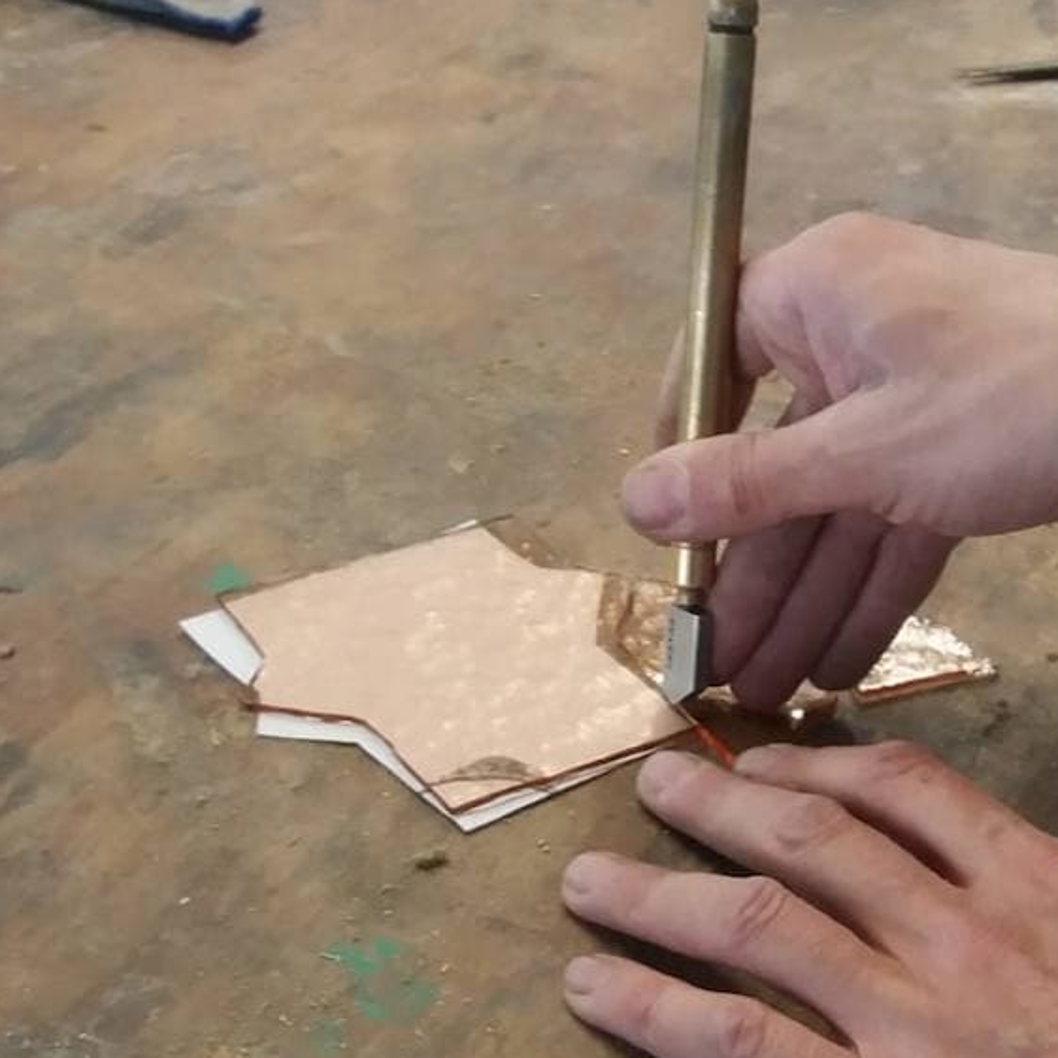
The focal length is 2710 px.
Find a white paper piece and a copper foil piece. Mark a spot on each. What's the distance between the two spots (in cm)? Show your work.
White paper piece: pixel (357, 736), depth ≈ 69.9 cm
Copper foil piece: pixel (457, 662), depth ≈ 71.8 cm
Difference in the image plane ≈ 3.2 cm
Depth difference = 71.8 − 69.9 = 1.9 cm
Straight-line distance = √(difference in the image plane² + depth difference²) = √(3.2² + 1.9²) = 3.7 cm
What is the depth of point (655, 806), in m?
0.675
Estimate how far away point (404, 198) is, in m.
0.919
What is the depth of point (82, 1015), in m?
0.631
